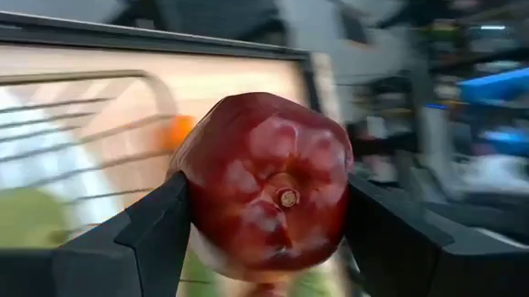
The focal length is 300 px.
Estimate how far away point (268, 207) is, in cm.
8.6
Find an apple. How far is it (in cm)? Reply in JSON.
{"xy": [266, 184], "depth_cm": 8.7}
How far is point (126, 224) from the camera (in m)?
0.07
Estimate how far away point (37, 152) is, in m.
0.24
